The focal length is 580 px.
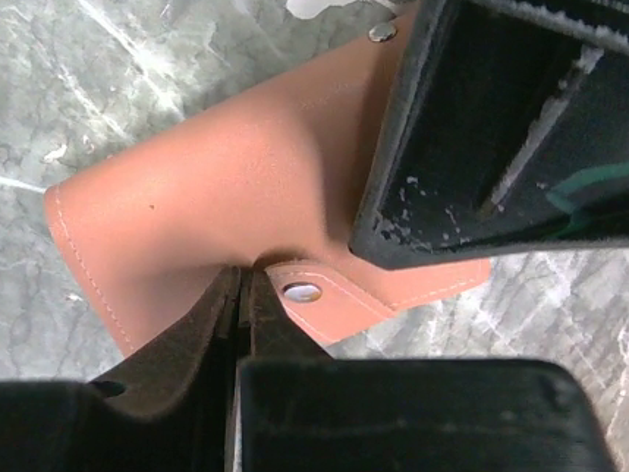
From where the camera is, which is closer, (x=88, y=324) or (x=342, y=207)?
(x=342, y=207)

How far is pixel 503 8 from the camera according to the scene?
7.5 centimetres

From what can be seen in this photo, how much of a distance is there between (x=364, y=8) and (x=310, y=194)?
0.049 meters

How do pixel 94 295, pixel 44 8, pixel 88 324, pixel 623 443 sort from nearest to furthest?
1. pixel 44 8
2. pixel 94 295
3. pixel 88 324
4. pixel 623 443

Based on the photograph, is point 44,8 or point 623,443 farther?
point 623,443

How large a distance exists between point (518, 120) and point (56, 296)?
0.133m

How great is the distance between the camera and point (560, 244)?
0.367 feet

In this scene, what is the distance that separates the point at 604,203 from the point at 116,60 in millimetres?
109

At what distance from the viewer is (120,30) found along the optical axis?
0.130 m

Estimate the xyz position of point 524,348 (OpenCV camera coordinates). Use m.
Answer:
(0.078, 0.042, 0.224)

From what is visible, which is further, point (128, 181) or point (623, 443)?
point (623, 443)

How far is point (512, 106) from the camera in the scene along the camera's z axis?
0.095m

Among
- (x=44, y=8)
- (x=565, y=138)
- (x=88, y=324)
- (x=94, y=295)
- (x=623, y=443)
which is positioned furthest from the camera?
(x=623, y=443)

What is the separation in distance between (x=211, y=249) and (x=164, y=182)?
0.021m

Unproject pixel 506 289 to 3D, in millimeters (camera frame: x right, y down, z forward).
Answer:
(66, 18, 206)

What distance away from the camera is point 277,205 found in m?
0.141

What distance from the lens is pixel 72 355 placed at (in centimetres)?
17.6

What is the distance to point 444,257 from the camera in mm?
130

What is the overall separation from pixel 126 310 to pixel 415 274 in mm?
78

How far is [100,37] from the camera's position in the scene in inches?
5.12

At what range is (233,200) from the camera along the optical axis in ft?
0.455

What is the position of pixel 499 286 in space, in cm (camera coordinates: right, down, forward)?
(6.3, 1.7, 20.4)

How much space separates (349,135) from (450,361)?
105 millimetres
